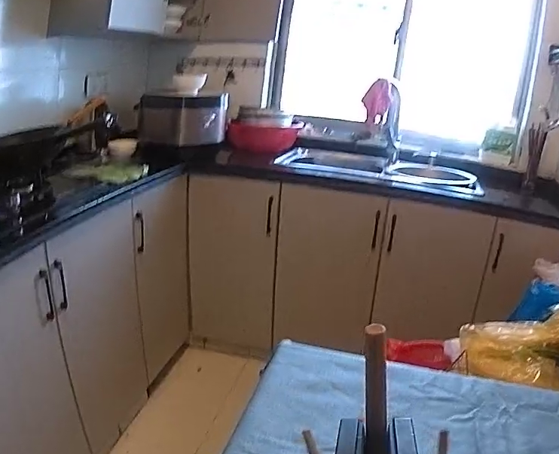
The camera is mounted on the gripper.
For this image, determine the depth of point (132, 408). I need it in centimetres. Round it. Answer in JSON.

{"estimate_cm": 146}

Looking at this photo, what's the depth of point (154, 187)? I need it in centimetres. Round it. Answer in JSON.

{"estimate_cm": 148}

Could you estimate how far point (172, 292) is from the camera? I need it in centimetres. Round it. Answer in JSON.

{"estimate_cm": 173}

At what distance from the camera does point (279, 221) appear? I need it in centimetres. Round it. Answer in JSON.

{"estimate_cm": 166}

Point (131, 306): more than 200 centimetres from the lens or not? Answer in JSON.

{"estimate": false}

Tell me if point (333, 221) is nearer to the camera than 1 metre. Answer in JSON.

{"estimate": false}

